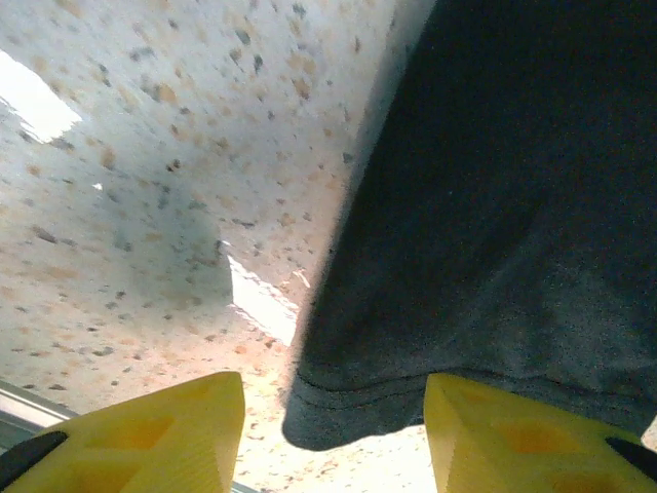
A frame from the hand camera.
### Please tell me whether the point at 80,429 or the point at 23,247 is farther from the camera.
The point at 23,247.

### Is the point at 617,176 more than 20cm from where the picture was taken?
Nope.

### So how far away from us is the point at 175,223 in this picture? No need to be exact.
~9cm.

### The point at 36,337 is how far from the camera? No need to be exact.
~10cm.

